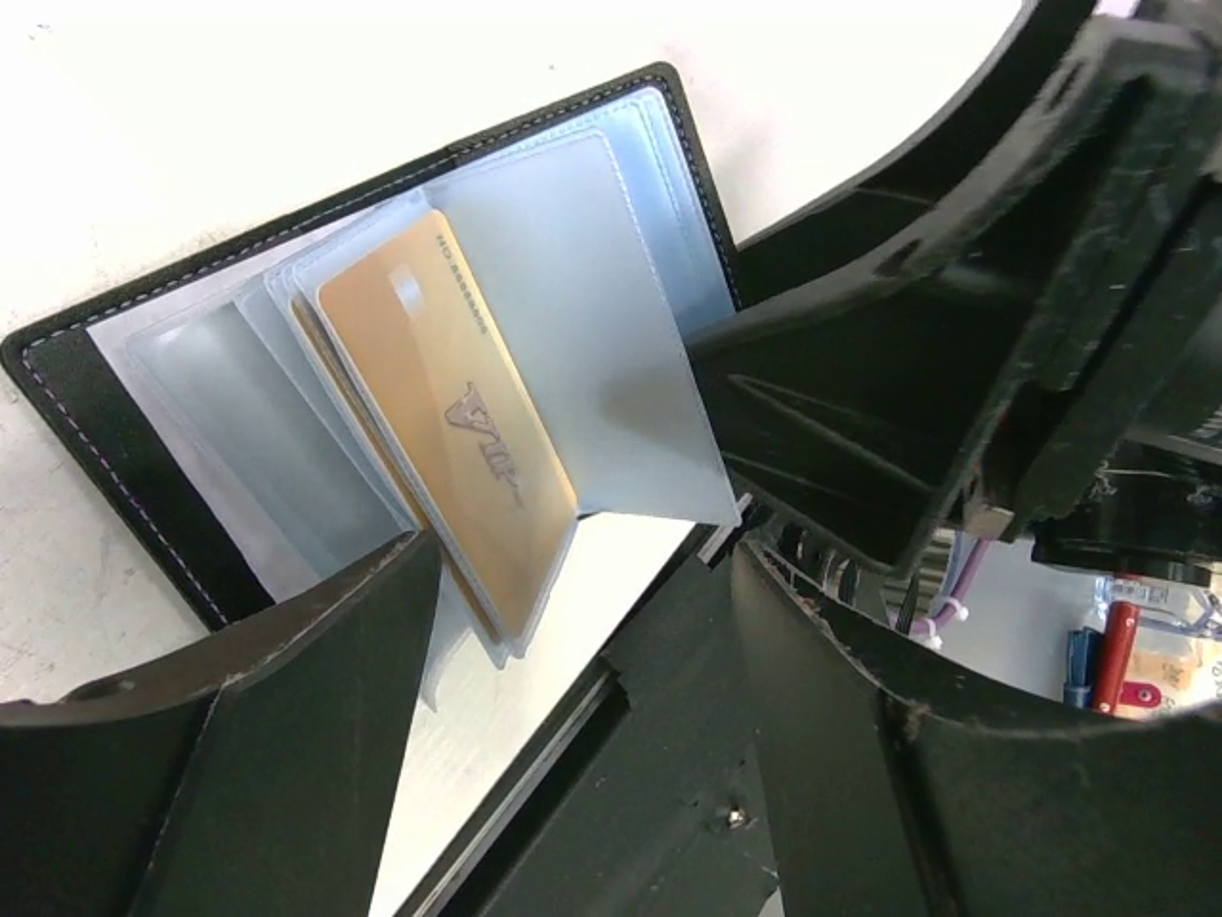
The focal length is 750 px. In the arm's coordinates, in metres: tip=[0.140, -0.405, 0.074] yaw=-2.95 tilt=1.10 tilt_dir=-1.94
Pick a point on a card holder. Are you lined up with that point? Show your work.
Card holder: pixel (579, 209)
Spot straight below the gripper: (515, 542)
Error right in the image: about 0.002 m
Error up in the image: about 0.069 m
Image right, in the arm's axes = (cos(yaw), sin(yaw)) = (cos(-2.95), sin(-2.95)) = (-0.982, -0.190)
Image up, in the arm's axes = (-sin(yaw), cos(yaw)) = (0.190, -0.982)
Move = error right * image right + error up * image up = 0.002 * (-0.982, -0.190) + 0.069 * (0.190, -0.982) = (0.011, -0.068) m
New position = tip + move = (0.140, -0.405) + (0.011, -0.068) = (0.151, -0.473) m
Distance to move = sqrt(0.011^2 + (-0.068)^2) = 0.069 m
Lined up (within 0.02 m)? 0.069 >= 0.02, so no
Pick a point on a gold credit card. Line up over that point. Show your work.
Gold credit card: pixel (405, 310)
Spot straight below the gripper: (515, 542)
Error right in the image: about -0.026 m
Error up in the image: about 0.048 m
Image right, in the arm's axes = (cos(yaw), sin(yaw)) = (cos(-2.95), sin(-2.95)) = (-0.982, -0.190)
Image up, in the arm's axes = (-sin(yaw), cos(yaw)) = (0.190, -0.982)
Move = error right * image right + error up * image up = -0.026 * (-0.982, -0.190) + 0.048 * (0.190, -0.982) = (0.035, -0.042) m
New position = tip + move = (0.140, -0.405) + (0.035, -0.042) = (0.175, -0.447) m
Distance to move = sqrt(0.035^2 + (-0.042)^2) = 0.055 m
Lined up to begin with (within 0.02 m)? 0.055 >= 0.02, so no
